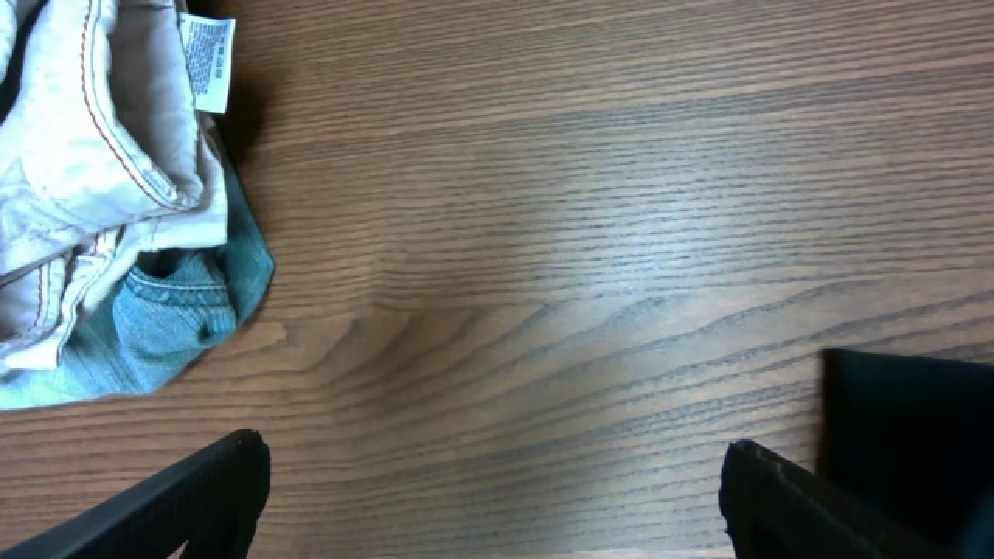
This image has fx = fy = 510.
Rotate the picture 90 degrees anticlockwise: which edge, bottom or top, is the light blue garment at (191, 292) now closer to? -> Bottom
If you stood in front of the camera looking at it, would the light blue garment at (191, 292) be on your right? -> Yes
